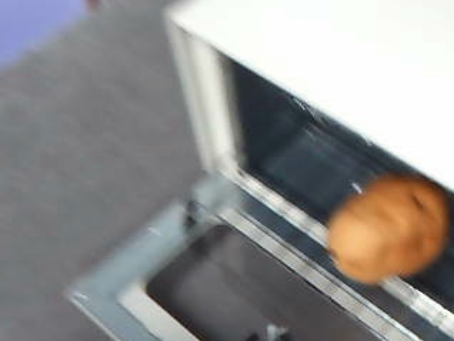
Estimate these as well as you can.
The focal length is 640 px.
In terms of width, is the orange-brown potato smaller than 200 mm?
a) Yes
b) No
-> a) Yes
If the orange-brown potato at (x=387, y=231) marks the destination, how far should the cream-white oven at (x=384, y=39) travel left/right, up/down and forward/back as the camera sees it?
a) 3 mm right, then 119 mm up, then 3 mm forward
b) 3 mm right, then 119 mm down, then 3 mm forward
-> b) 3 mm right, then 119 mm down, then 3 mm forward
